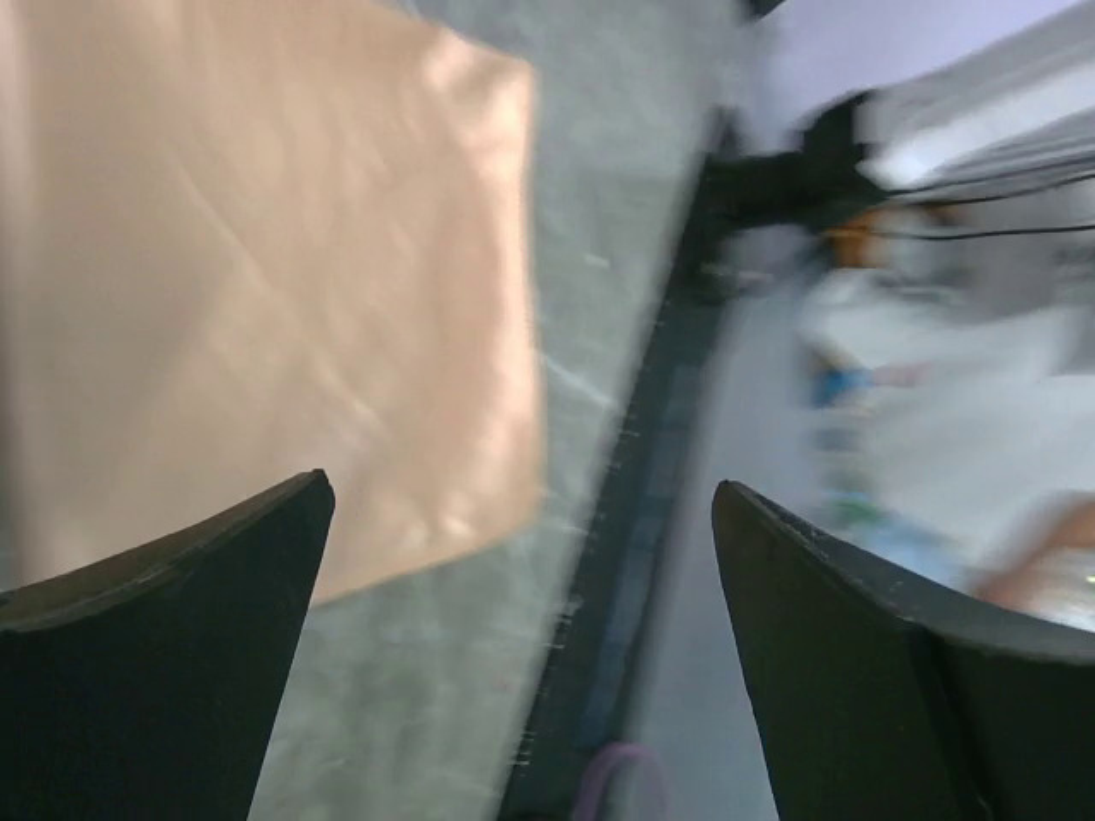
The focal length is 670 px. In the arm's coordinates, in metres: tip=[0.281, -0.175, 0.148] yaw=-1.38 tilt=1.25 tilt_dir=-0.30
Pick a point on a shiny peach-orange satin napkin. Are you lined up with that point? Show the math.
Shiny peach-orange satin napkin: pixel (264, 274)
Spot straight below the gripper: (203, 487)
Offset right in the image ≈ 0.018 m
Offset up in the image ≈ 0.080 m
Image right, in the arm's axes = (cos(yaw), sin(yaw)) = (cos(-1.38), sin(-1.38)) = (0.190, -0.982)
Image up, in the arm's axes = (-sin(yaw), cos(yaw)) = (0.982, 0.190)
Move = offset right × image right + offset up × image up = 0.018 × (0.190, -0.982) + 0.080 × (0.982, 0.190) = (0.082, -0.002) m
New position = tip + move = (0.281, -0.175) + (0.082, -0.002) = (0.363, -0.177) m
Length of the move = √(0.082² + (-0.002)²) = 0.082 m
Lined up (within 0.02 m)? 0.082 ≥ 0.02, so no
